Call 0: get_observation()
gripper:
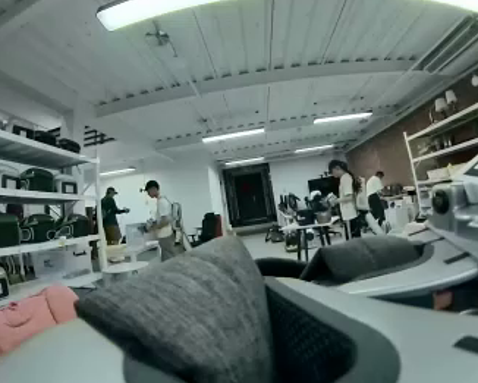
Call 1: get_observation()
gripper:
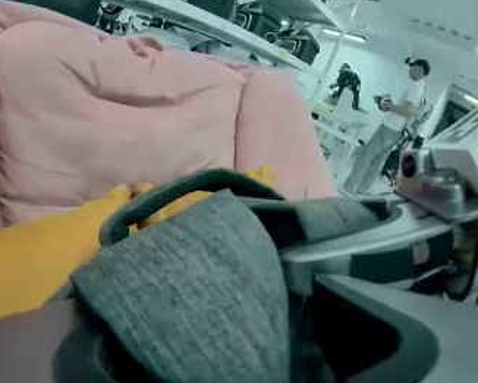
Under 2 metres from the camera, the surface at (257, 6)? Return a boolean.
true
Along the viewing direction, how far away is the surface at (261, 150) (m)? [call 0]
It's roughly 4.83 metres from the lens.
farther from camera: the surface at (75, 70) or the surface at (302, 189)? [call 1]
It's the surface at (302, 189).
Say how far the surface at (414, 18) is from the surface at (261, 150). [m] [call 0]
About 3.67 metres apart.
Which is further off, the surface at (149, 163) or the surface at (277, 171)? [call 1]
My answer is the surface at (277, 171).
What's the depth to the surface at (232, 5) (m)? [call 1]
1.00 metres.
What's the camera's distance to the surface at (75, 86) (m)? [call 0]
The surface at (75, 86) sits about 2.46 metres away.
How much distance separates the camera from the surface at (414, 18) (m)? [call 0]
The camera is 1.71 metres from the surface at (414, 18).
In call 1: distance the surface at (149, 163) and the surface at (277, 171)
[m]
0.22 metres or so.
